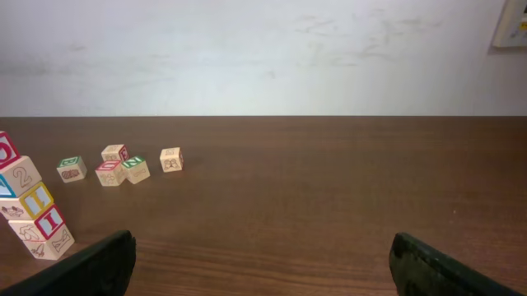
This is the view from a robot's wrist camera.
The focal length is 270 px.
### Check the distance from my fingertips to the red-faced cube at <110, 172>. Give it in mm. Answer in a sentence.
The red-faced cube at <110, 172> is located 391 mm from the end effector's fingertips.

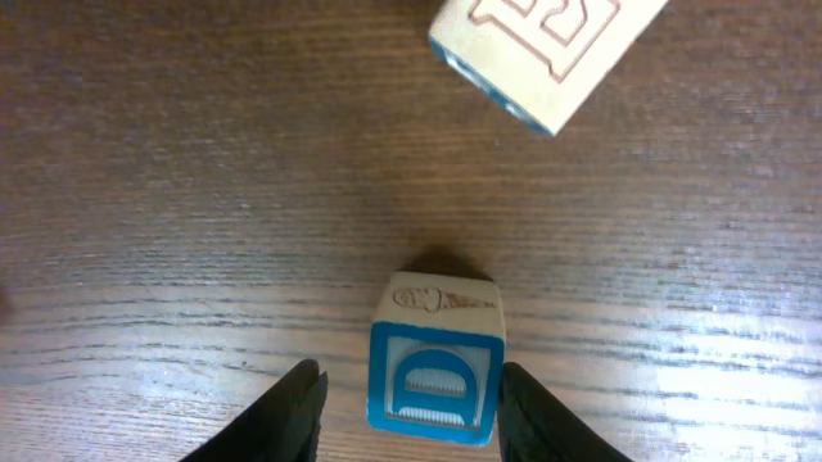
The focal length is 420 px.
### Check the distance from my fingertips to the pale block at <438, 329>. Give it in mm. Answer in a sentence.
The pale block at <438, 329> is located 16 mm from the end effector's fingertips.

